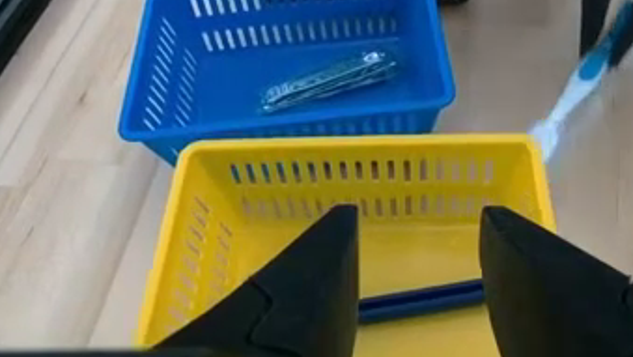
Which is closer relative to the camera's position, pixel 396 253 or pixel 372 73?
pixel 396 253

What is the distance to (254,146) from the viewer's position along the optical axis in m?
0.26

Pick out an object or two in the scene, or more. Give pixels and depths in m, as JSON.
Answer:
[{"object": "yellow bin", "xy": [346, 172], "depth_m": 0.269}]

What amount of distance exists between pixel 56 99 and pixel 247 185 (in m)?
0.17

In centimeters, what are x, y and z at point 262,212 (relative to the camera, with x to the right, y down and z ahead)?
(-2.5, 1.5, 29.2)

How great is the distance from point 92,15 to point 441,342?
31.6cm

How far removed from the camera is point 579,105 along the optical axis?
317 millimetres

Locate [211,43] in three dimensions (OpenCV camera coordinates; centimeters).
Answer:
(-6.2, -8.2, 36.7)

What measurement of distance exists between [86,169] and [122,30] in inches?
4.35

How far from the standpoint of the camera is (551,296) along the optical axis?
72 millimetres

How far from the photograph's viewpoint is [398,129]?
0.28m

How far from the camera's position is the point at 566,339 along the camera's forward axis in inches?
2.72

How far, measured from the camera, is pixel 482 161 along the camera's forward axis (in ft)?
0.83

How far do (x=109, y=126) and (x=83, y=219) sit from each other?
6.1cm

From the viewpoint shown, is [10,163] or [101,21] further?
[101,21]

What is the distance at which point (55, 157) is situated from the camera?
0.35m

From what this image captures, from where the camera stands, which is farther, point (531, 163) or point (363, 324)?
point (363, 324)

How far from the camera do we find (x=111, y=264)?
1.014 ft
